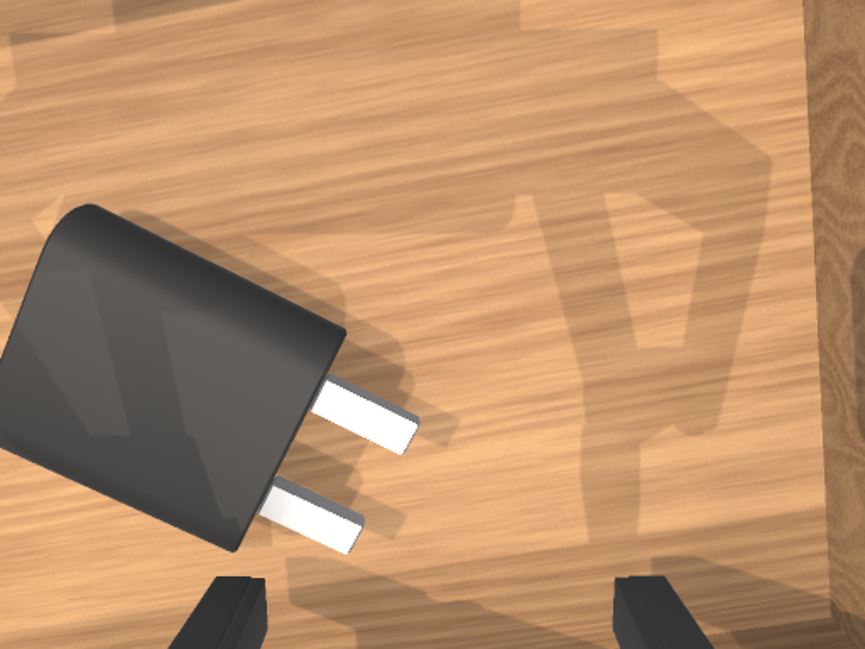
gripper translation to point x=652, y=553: Right by 4.2cm, up by 0.2cm, forward by 1.3cm.
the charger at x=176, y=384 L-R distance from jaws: Left by 4.2cm.
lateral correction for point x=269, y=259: Left.
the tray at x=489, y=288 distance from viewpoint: 12.3cm.
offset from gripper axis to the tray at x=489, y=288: Right by 0.9cm, up by 5.5cm.
